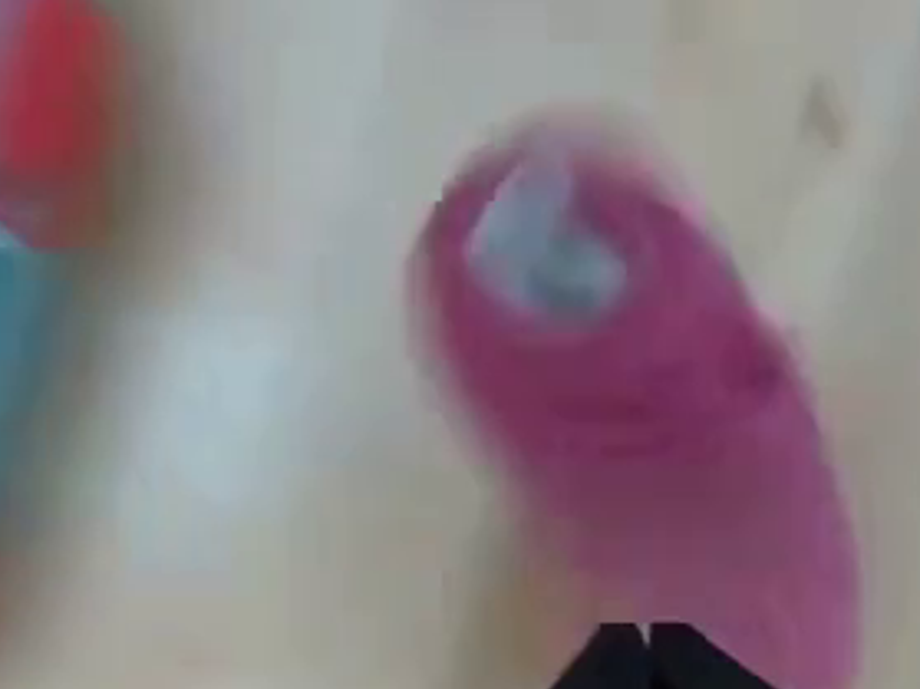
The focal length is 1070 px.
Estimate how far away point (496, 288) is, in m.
0.207
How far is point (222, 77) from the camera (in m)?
0.205
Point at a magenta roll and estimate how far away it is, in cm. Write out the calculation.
Location: (631, 393)
Edge pixels: (531, 515), (786, 357)
Size in pixels = sqrt((786 - 531)^2 + (515 - 357)^2) = 300 px
Real size ≈ 5.9 cm
Depth = focal length * real size / size in pixels = 1070 * 5.9 / 300 = 21.0 cm
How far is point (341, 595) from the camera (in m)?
0.212
